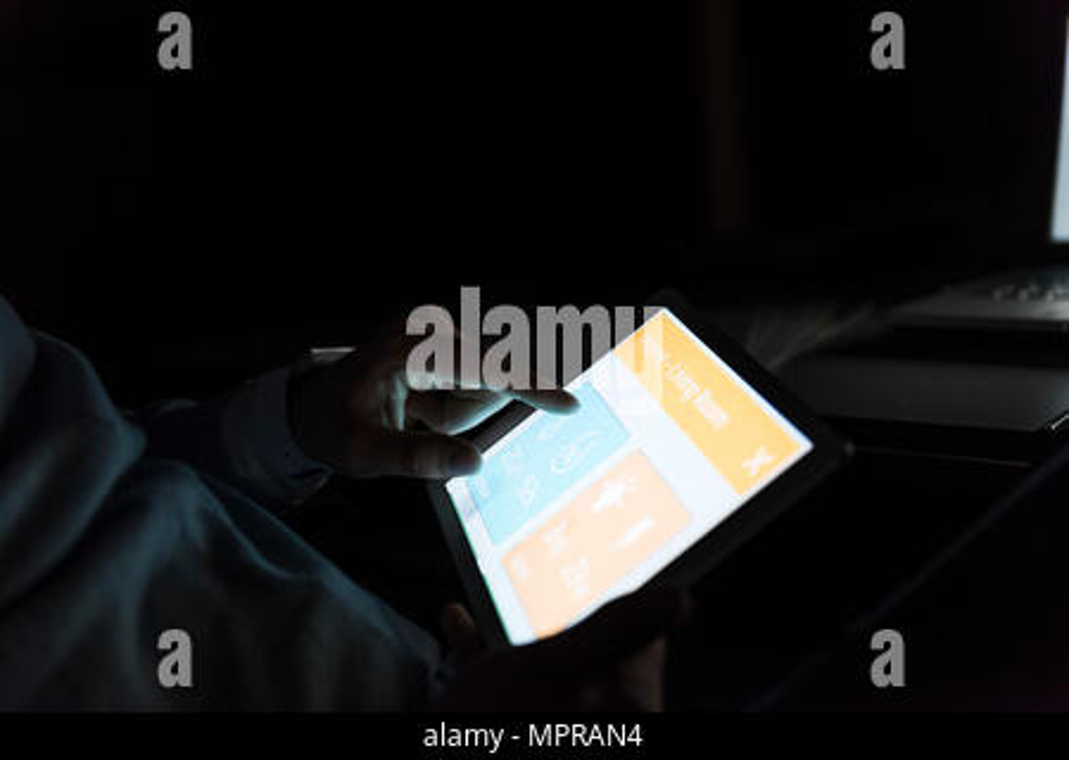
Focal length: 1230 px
Q: Checking: how far is the tablet seen at (630, 478) from my camera right now (cm)? Digits only.
A: 70.6
Q: Taking depth into account, what's the distance between the spot at (295, 407) and the tablet seen at (630, 478) (cm)? Digits only.
A: 27.9
Q: Judging from the image, how far is the shirt sleeve seen at (241, 438) from the tablet bezel seen at (713, 537) (cm)? Digits only.
A: 38.1
Q: how far is it the spot at (226, 452) to the spot at (27, 509)
Measure in cm. Digits only.
A: 18.3
